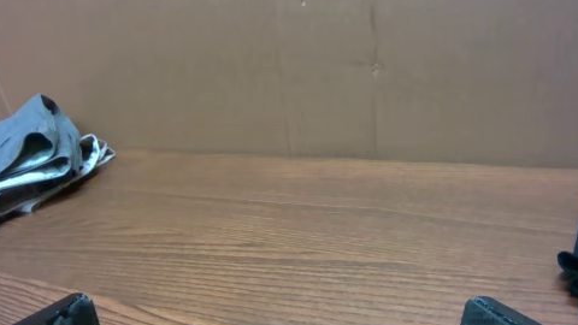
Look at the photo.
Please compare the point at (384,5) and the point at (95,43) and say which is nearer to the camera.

Looks like the point at (384,5).

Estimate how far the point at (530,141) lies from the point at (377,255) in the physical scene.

About 0.324 m.

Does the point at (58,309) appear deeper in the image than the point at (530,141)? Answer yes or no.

no

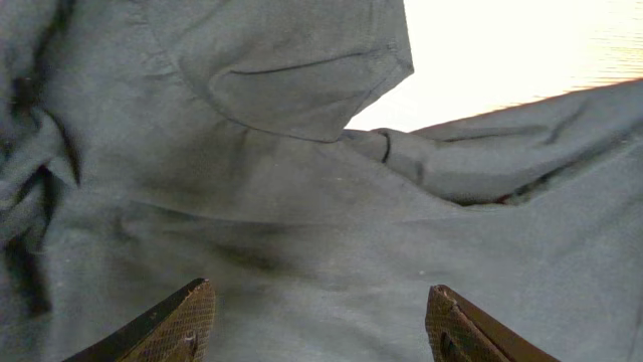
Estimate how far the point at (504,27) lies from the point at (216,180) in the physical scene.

About 0.248 m.

